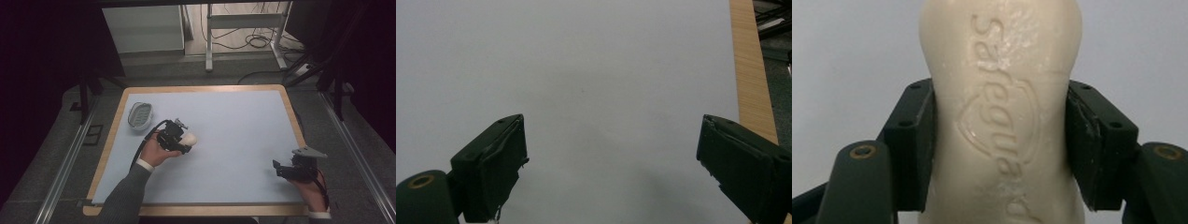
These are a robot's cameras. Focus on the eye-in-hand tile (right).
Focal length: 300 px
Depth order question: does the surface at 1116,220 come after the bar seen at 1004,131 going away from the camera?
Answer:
Yes.
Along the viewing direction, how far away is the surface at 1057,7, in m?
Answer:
0.08 meters.
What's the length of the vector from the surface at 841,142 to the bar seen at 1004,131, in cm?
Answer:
12 centimeters.
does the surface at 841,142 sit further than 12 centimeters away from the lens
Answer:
Yes.
